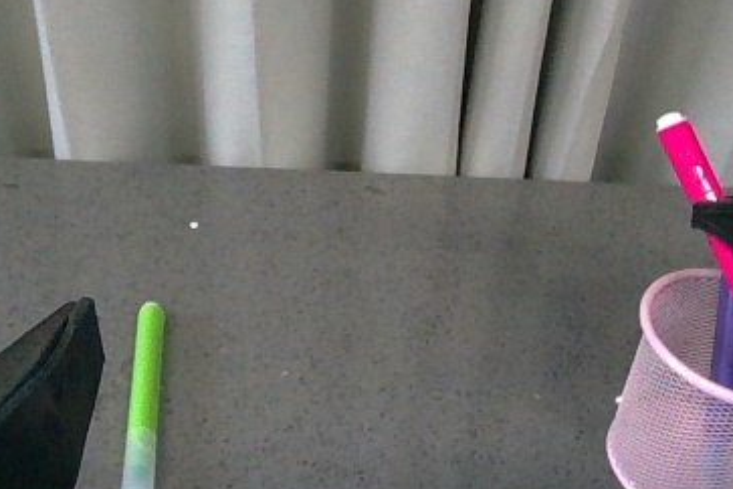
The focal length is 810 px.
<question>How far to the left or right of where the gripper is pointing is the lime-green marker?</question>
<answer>11.7cm left.</answer>
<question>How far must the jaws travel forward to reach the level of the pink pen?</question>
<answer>Roughly 20.8cm ahead of the tips.</answer>
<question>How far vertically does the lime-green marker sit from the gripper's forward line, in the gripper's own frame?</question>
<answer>That's 25.4cm down, gripper frame.</answer>
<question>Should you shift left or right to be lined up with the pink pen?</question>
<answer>The pink pen? right.</answer>
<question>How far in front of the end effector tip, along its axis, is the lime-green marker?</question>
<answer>Something like 24.2cm.</answer>
